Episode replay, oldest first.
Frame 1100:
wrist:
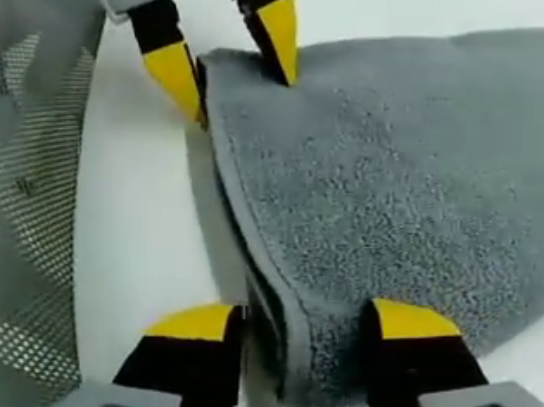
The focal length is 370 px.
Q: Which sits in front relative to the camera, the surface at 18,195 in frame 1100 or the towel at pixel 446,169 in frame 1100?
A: the surface at 18,195 in frame 1100
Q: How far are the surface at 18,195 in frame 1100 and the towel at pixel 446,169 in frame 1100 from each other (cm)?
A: approx. 19.2 cm
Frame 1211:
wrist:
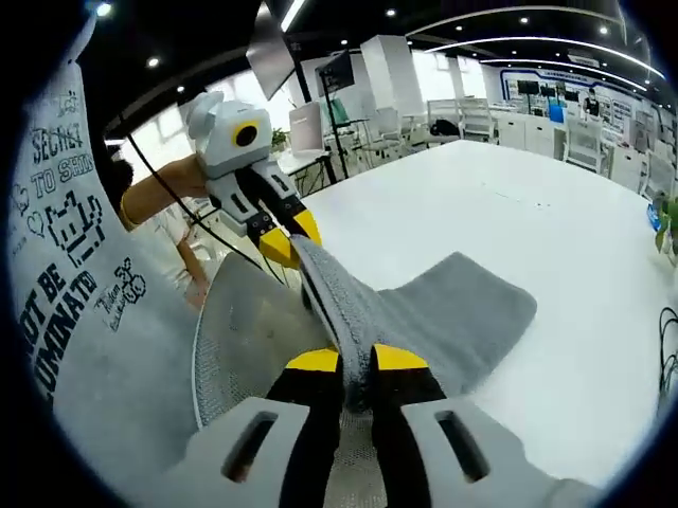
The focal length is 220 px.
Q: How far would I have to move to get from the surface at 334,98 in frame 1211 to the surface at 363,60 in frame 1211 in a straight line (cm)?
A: approx. 395.3 cm
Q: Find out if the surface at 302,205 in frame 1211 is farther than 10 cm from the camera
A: yes
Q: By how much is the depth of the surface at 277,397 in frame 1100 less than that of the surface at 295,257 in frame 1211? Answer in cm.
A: 7.3 cm
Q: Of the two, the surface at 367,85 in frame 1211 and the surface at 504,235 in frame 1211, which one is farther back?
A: the surface at 367,85 in frame 1211
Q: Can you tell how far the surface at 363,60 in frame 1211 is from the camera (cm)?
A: approx. 406.5 cm
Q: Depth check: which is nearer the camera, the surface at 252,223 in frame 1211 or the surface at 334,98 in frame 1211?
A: the surface at 252,223 in frame 1211
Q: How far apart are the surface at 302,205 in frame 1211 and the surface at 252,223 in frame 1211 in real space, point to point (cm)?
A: approx. 5.5 cm
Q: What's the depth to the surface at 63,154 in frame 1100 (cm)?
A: approx. 16.5 cm
